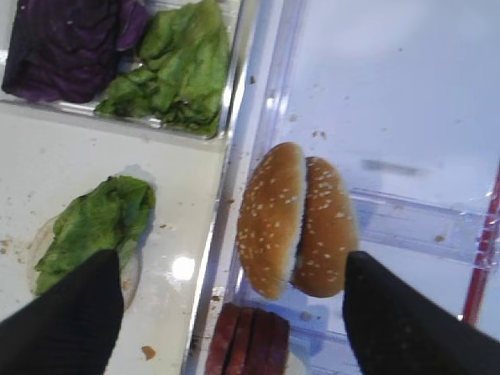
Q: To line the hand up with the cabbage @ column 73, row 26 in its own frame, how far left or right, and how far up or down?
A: 108 mm to the left and 61 mm up
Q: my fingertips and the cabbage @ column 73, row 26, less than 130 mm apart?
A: no
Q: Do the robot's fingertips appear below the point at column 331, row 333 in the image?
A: no
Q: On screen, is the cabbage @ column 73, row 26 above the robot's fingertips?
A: yes
